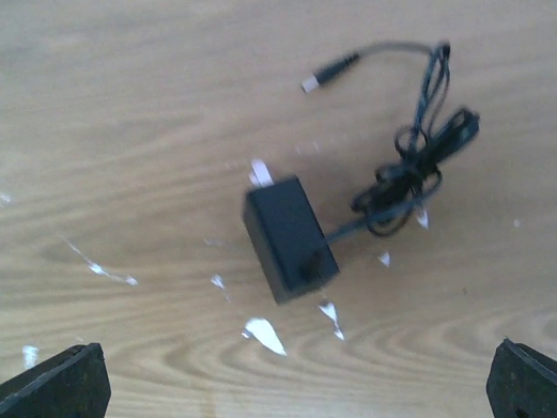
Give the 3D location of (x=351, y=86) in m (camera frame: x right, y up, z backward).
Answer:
(0.039, 0.066, -0.226)

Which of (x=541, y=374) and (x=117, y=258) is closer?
(x=541, y=374)

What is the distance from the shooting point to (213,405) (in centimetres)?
20.4

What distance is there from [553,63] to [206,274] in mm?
206

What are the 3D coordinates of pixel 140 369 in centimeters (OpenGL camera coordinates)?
(-7.2, -8.4, -21.7)

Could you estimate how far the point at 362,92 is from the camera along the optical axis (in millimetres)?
224

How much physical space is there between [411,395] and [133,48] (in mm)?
252

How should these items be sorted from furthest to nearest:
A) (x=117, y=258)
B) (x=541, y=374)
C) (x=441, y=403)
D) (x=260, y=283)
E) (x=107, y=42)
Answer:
1. (x=107, y=42)
2. (x=117, y=258)
3. (x=260, y=283)
4. (x=441, y=403)
5. (x=541, y=374)

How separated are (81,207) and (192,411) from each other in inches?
5.17

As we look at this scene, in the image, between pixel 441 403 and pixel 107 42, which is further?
pixel 107 42

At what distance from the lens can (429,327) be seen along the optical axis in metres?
0.19

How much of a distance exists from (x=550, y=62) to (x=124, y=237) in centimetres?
24.2

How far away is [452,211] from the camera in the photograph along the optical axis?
0.20 m

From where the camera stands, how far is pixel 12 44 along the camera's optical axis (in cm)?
29.2

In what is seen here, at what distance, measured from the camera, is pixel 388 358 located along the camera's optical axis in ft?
0.62

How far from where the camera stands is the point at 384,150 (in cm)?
21.4

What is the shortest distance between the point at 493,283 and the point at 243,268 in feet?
0.40

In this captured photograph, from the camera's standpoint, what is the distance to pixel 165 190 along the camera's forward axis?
9.38 inches

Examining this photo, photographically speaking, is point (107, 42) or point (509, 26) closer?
point (509, 26)

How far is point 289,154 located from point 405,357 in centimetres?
11.7

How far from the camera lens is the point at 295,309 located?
206 millimetres

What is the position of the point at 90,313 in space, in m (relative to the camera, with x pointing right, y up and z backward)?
(-0.103, -0.058, -0.232)

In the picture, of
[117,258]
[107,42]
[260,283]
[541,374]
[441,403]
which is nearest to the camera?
[541,374]
